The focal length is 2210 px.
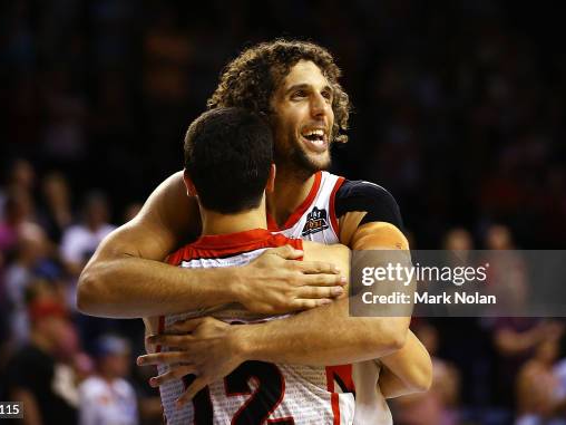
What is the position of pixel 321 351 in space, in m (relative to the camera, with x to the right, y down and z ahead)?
(0.11, 0.42, 6.61)

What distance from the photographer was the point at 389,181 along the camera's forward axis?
24.2 metres

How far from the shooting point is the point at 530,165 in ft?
80.1

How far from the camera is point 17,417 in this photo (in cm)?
1611

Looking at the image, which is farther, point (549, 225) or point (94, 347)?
point (549, 225)

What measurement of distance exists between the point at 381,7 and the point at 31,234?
10239 millimetres

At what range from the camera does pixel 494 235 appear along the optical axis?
67.3 feet

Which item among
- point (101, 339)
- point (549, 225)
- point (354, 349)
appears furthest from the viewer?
point (549, 225)

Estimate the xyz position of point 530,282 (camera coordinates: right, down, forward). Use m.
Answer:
(1.67, 0.47, 14.95)

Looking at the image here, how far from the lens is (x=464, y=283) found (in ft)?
31.4

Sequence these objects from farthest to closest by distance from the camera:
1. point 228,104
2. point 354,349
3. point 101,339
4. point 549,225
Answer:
point 549,225
point 101,339
point 228,104
point 354,349

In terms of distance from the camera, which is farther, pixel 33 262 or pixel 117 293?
pixel 33 262

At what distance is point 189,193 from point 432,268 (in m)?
3.03

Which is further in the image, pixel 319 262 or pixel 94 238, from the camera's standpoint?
pixel 94 238

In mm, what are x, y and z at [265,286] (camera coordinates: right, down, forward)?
(-52, 221, 6645)

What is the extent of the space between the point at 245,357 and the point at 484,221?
54.6 feet

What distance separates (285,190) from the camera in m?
8.45

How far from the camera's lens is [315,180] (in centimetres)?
848

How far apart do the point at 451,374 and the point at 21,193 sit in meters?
3.97

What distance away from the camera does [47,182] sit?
19864mm

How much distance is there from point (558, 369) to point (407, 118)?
6.43 metres

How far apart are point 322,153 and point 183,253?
4.48 feet

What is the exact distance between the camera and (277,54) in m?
8.72
